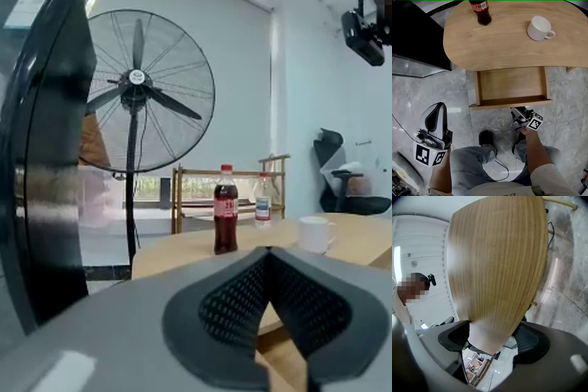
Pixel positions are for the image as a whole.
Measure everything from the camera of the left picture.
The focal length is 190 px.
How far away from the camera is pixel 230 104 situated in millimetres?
1430

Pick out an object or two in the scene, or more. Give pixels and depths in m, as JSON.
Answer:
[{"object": "fan", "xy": [136, 78], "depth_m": 0.702}]

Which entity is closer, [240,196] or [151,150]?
[151,150]

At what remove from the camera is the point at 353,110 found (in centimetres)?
148.6

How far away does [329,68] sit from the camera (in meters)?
1.42

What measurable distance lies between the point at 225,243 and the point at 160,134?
0.59 meters

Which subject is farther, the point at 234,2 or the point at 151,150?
the point at 234,2

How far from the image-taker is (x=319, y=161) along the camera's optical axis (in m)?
1.38

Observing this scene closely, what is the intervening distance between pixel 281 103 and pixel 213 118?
0.64 meters

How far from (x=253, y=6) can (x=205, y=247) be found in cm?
228.4

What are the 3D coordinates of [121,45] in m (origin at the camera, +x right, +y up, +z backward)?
(-0.389, 0.632, -0.711)

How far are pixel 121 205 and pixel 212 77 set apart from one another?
0.97m

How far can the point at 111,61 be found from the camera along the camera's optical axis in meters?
0.72

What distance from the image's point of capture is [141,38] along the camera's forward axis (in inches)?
28.58

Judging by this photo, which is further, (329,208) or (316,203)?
(316,203)

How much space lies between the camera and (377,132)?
1256 millimetres

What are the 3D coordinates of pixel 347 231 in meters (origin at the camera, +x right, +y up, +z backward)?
(0.539, -0.165, -0.553)

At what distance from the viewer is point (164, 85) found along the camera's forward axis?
31.87 inches
